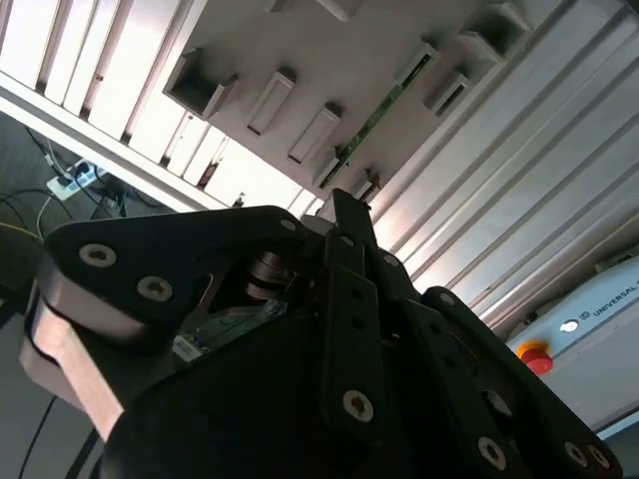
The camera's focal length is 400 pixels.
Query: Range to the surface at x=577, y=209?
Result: 0.380 m
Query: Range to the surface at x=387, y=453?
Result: 0.069 m
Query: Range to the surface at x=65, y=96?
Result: 0.349 m
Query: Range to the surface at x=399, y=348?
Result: 0.097 m
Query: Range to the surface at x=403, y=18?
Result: 0.299 m
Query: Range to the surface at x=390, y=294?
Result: 0.112 m
